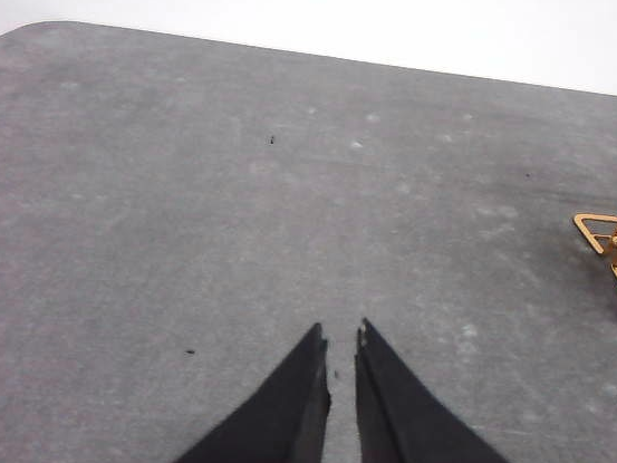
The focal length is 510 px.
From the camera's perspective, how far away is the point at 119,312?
275mm

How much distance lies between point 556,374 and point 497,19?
1.742 ft

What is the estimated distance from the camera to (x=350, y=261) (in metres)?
0.33

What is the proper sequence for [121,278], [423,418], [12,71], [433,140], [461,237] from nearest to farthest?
[423,418]
[121,278]
[461,237]
[433,140]
[12,71]

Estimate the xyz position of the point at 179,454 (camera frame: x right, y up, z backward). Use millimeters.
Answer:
(-52, -91, -214)

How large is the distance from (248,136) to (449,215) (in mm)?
196

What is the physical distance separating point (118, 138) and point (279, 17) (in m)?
0.34

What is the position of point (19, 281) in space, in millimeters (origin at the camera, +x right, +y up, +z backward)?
(-156, -27, -289)

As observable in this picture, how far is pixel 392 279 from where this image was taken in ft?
1.04

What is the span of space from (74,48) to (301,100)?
0.28m

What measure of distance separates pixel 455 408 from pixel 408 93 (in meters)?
0.45

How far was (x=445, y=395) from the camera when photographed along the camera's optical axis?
249 mm

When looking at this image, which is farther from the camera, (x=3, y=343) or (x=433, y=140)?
(x=433, y=140)

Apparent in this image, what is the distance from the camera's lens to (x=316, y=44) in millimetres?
688

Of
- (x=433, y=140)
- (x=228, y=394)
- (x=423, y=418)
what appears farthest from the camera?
(x=433, y=140)

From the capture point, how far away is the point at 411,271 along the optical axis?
326mm

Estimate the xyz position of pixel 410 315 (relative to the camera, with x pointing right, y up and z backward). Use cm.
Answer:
(5.9, -4.9, -29.3)

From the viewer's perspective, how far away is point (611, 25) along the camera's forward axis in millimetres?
632

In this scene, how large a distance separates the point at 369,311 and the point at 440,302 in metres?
0.05

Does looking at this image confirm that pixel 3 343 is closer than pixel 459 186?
Yes

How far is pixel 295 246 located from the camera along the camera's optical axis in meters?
0.34

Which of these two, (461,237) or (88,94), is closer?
(461,237)

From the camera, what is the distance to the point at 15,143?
1.357 feet
